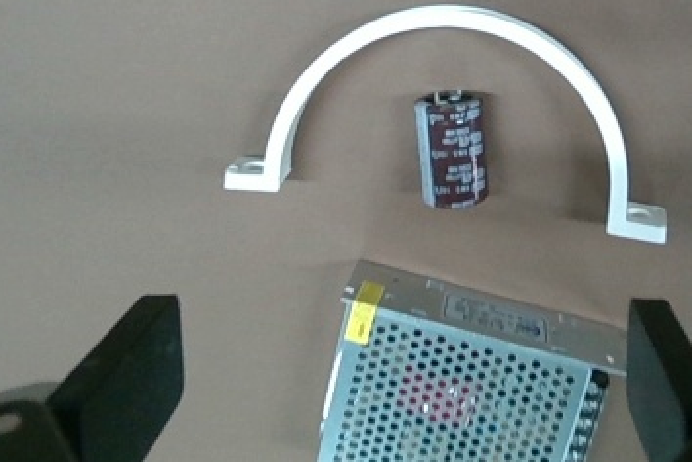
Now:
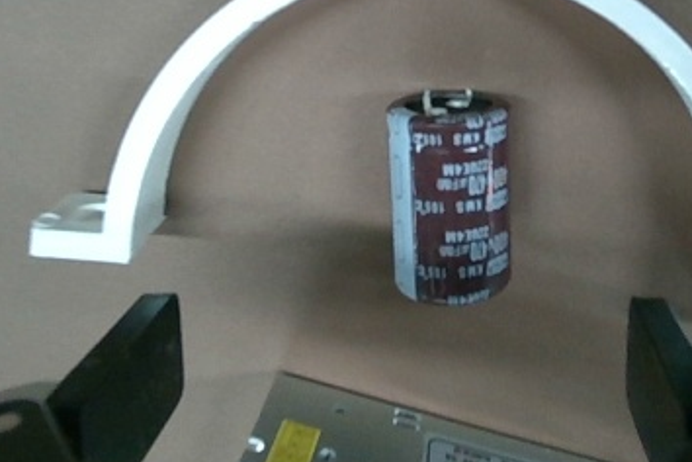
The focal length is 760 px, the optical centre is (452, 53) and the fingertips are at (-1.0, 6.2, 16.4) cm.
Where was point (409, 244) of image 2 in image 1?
[428, 175]
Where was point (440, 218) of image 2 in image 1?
[445, 160]
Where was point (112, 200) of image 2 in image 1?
[269, 157]
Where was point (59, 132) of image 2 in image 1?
[232, 122]
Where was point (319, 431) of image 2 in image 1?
[384, 286]
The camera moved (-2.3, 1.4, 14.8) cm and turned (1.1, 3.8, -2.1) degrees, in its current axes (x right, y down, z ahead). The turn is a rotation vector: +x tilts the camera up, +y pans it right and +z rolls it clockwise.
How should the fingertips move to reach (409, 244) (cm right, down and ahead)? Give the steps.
In image 1: (428, 175)
Lens distortion: small
Corrected for the turn = (428, 175) rotated by (-1.1, -3.8, 2.1) degrees = (372, 189)
Disparity in y = 189 - 244 = -55 px
Pixels from centre = 189 - 53 = 136 px
Depth = (focal length * move down - pixels from centre * move ahead) / disparity = (760 * 1.4 - 136 * 14.8) / (-55) = (1064 - 2012.8) / (-55) = -948.8 / (-55) = 17.3 cm
Right of the camera = (x - centre x) * depth / focal length = (409 - 452) * 17.3 / 760 = -1.0 cm
Down from the camera = (y - centre y) * depth / focal length = (244 - 53) * 17.3 / 760 = 4.3 cm
From the fingertips = (right, down, depth) - fingertips = (-1.0, 4.3, 17.3) - (-1.0, 6.2, 16.4) = (0.0, -1.9, 0.9) cm
Is that point where the fingertips would close? maybe
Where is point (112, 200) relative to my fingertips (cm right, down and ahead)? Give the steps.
In image 1: (269, 157)
Lens distortion: small
Corrected for the turn = (269, 157) rotated by (-1.1, -3.8, 2.1) degrees = (210, 166)
Disparity in x = 210 - 112 = 98 px
Pixels from centre = 210 - 452 = -242 px
Depth = (focal length * move right - pixels from centre * move ahead) / disparity = (760 * (-2.3) - (-242) * 14.8) / 98 = (-1748 - (-3581.6)) / 98 = 1833.6 / 98 = 18.7 cm
Right of the camera = (x - centre x) * depth / focal length = (112 - 452) * 18.7 / 760 = -8.4 cm
Down from the camera = (y - centre y) * depth / focal length = (200 - 53) * 18.7 / 760 = 3.6 cm
From the fingertips = (right, down, depth) - fingertips = (-8.4, 3.6, 18.7) - (-1.0, 6.2, 16.4) = (-7.4, -2.6, 2.3) cm
Is that point where the fingertips would close? no
